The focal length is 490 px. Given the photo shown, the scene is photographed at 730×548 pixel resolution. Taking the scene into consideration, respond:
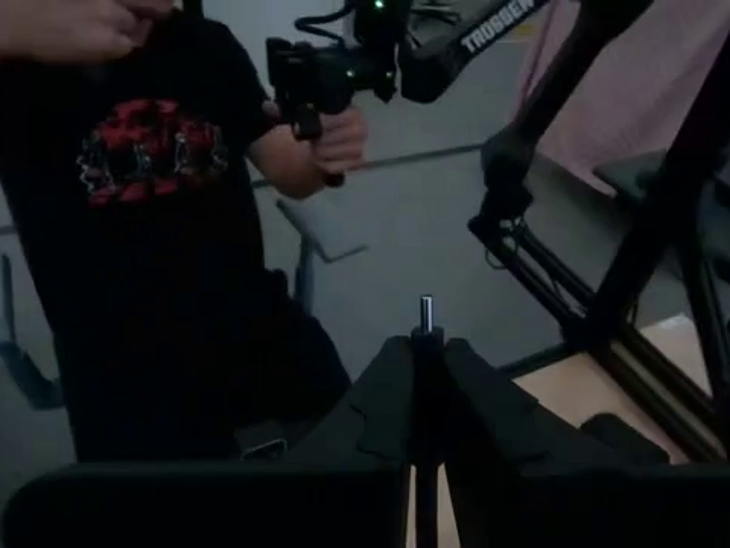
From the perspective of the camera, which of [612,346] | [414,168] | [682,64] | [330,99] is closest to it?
[330,99]

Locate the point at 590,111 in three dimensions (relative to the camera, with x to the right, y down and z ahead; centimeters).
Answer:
(103.4, -74.0, 221.8)

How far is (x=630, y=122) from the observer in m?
2.077

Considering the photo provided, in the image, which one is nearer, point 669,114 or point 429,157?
point 669,114

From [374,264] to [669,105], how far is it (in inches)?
52.43

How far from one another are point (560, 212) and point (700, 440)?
78.04 inches

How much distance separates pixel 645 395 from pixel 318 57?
0.515 m

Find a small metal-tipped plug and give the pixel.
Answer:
(423, 311)

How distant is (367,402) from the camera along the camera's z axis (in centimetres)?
7.4

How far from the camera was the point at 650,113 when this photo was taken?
78.54 inches

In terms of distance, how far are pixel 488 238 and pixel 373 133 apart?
2138mm

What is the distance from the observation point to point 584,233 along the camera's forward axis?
7.330ft

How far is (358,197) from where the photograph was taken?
2.304m

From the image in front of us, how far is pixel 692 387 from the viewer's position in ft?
1.861

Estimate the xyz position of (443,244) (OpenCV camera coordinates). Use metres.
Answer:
(0.331, -0.124, 2.067)

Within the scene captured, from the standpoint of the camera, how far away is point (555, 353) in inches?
24.48

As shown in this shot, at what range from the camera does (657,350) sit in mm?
611

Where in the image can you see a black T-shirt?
[161,229]

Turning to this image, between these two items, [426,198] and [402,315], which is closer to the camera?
[402,315]
